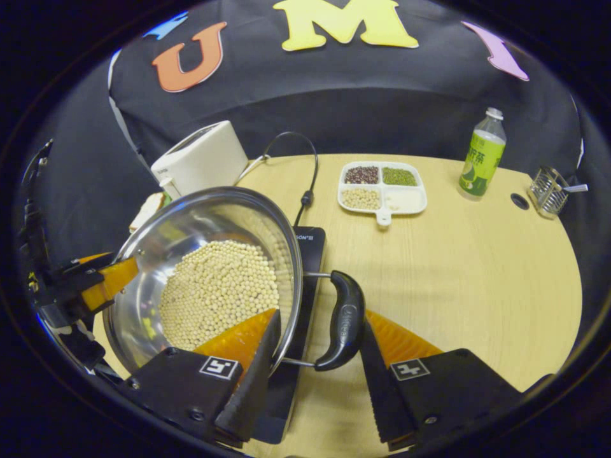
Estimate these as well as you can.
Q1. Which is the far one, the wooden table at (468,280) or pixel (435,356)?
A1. wooden table at (468,280)

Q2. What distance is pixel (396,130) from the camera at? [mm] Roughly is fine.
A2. 461

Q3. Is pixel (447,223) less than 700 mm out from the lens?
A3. Yes.

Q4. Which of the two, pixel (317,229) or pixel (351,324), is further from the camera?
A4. pixel (317,229)

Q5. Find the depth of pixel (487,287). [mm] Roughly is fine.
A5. 190

